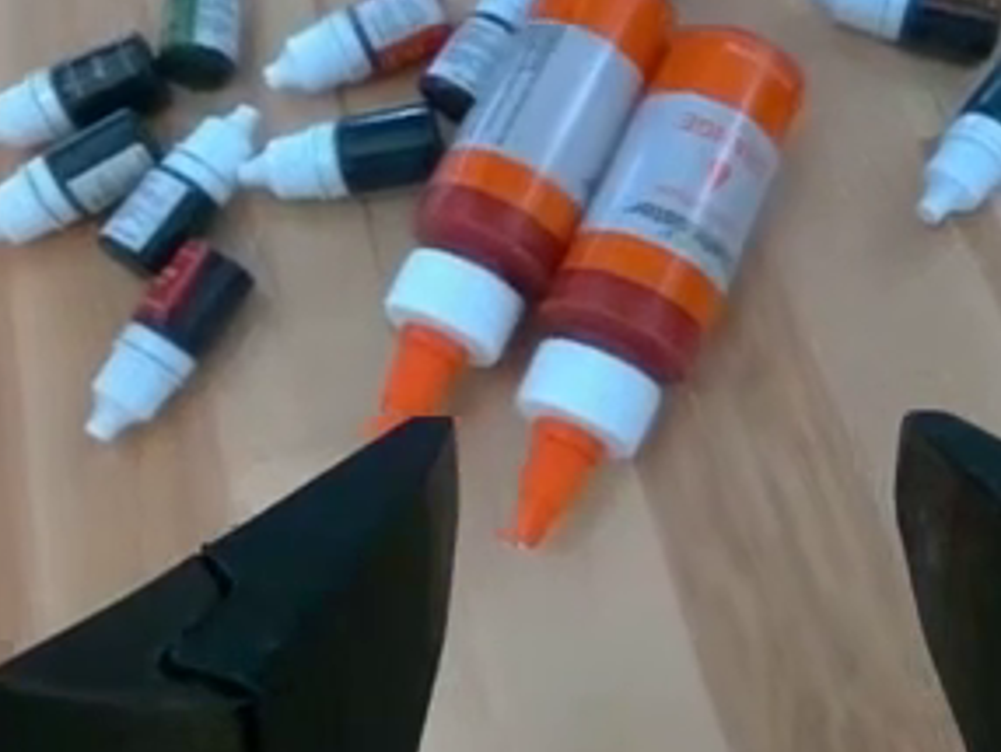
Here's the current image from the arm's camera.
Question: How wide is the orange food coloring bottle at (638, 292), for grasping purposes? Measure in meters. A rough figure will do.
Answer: Looks like 0.03 m.

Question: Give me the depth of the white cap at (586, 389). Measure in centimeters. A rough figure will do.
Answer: That's 22 cm.

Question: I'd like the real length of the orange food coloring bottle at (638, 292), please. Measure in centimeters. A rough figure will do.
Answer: Estimated 12 cm.

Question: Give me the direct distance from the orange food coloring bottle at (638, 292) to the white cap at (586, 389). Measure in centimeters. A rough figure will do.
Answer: 2 cm or so.

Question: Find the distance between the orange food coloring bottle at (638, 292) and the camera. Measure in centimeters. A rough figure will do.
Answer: The depth is 23 cm.

